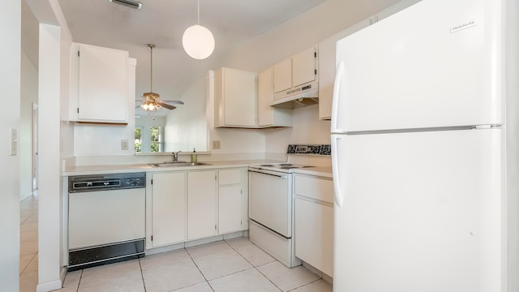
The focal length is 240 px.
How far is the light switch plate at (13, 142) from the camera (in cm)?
103.5
